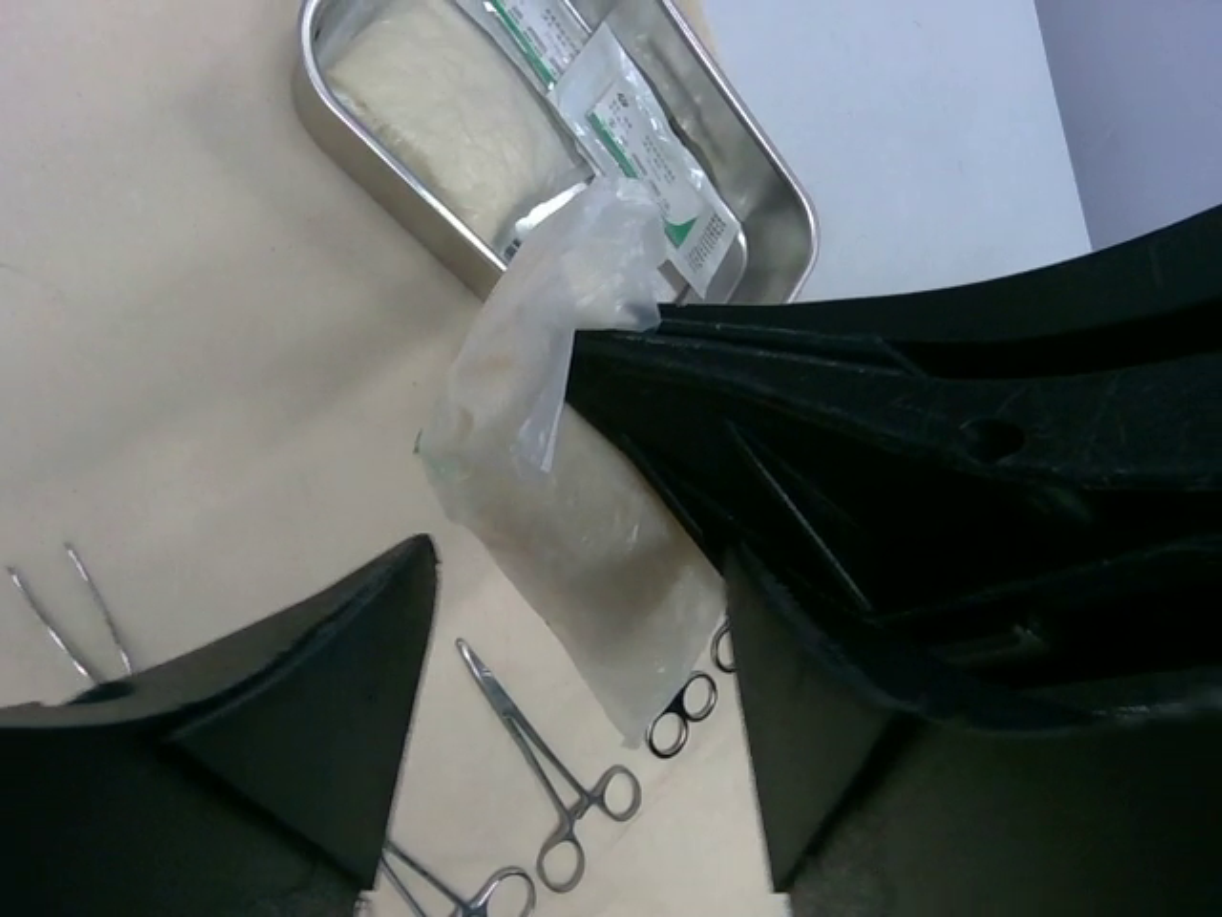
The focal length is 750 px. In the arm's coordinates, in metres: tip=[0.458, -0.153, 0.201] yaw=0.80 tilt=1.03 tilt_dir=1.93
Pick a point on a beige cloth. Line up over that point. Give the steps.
Beige cloth: at (231, 339)
Spot straight below the gripper: (581, 553)
Error right in the image ≈ -0.039 m
Error up in the image ≈ 0.064 m
Image right, in the arm's axes = (cos(yaw), sin(yaw)) = (cos(0.80), sin(0.80)) = (0.697, 0.717)
Image up, in the arm's axes = (-sin(yaw), cos(yaw)) = (-0.717, 0.697)
Move = error right * image right + error up * image up = -0.039 * (0.697, 0.717) + 0.064 * (-0.717, 0.697) = (-0.073, 0.017) m
New position = tip + move = (0.458, -0.153) + (-0.073, 0.017) = (0.385, -0.136) m
Distance to move = sqrt((-0.073)^2 + 0.017^2) = 0.075 m
Lined up before the move (within 0.02 m)? 0.075 >= 0.02, so no
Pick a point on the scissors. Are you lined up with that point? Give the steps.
Scissors: at (520, 726)
Spot straight below the gripper: (581, 553)
Error right in the image ≈ 0.085 m, after correcting for the viewing angle (in raw pixels, the point is left of the landing spot)
Error up in the image ≈ -0.102 m
Image right, in the arm's axes = (cos(yaw), sin(yaw)) = (cos(0.80), sin(0.80)) = (0.697, 0.717)
Image up, in the arm's axes = (-sin(yaw), cos(yaw)) = (-0.717, 0.697)
Move = error right * image right + error up * image up = 0.085 * (0.697, 0.717) + (-0.102) * (-0.717, 0.697) = (0.132, -0.010) m
New position = tip + move = (0.458, -0.153) + (0.132, -0.010) = (0.590, -0.163) m
Distance to move = sqrt(0.132^2 + (-0.010)^2) = 0.132 m
Lined up (within 0.02 m)? 0.132 >= 0.02, so no
